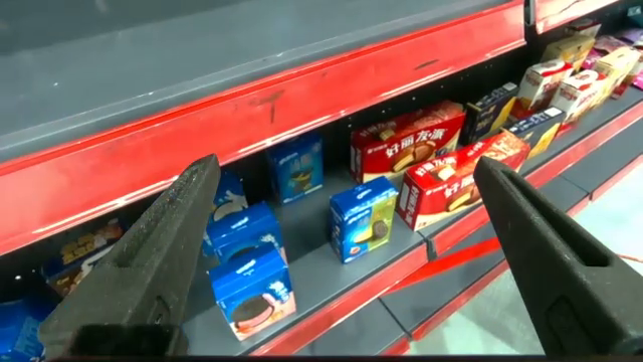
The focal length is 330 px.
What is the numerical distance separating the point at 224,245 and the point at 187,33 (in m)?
0.289

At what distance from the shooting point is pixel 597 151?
3.856 ft

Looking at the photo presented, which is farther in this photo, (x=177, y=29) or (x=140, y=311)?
(x=177, y=29)

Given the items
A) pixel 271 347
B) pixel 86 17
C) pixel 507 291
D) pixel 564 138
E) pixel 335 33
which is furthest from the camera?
pixel 507 291

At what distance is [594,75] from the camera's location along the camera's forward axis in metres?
0.683

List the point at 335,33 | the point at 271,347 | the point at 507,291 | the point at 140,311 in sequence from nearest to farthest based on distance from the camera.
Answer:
the point at 140,311
the point at 335,33
the point at 271,347
the point at 507,291

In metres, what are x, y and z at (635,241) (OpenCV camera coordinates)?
(1.098, 0.184, 1.125)

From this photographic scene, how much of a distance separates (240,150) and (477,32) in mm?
226

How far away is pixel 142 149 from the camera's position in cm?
19.0

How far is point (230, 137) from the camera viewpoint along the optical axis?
0.210m

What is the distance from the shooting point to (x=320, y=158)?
616mm

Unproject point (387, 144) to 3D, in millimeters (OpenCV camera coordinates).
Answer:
(131, -80, 609)

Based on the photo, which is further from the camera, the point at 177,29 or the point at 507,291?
the point at 507,291

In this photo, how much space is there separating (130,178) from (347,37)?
0.168 metres

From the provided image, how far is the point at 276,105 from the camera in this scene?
217 mm

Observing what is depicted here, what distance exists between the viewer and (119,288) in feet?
0.239

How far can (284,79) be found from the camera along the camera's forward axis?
0.709ft

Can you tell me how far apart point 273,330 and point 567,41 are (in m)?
0.907

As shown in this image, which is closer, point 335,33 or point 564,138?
point 335,33

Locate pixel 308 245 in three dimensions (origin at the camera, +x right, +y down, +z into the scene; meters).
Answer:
(-0.013, 0.103, 0.587)

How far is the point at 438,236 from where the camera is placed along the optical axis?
0.596m

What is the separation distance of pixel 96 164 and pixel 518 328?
44.23 inches

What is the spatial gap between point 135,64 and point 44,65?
0.066 meters
